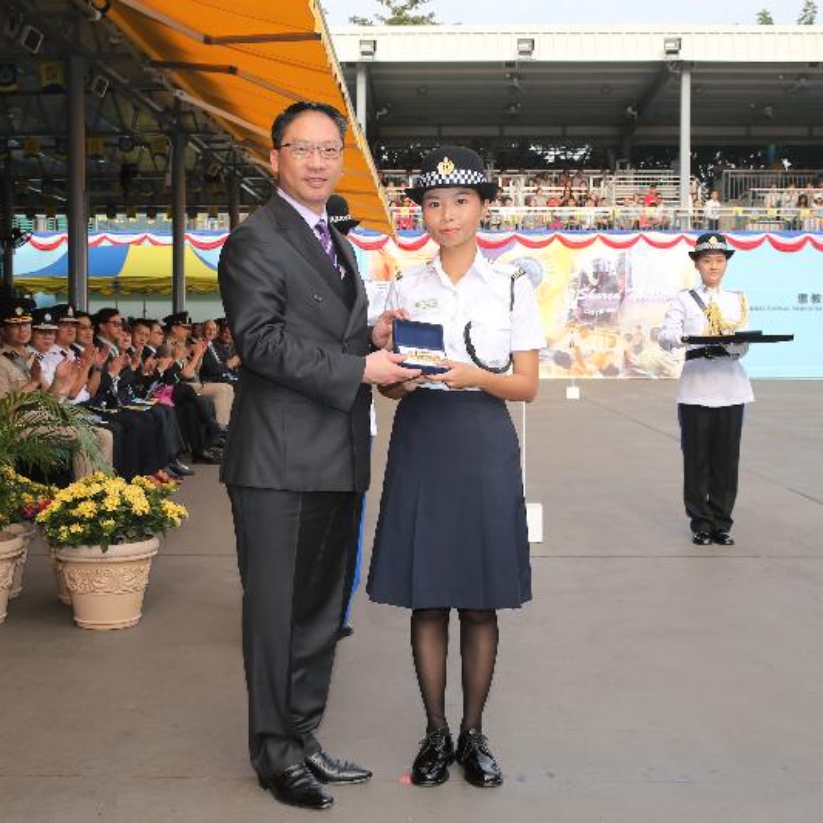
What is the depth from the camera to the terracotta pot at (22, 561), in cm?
557.0
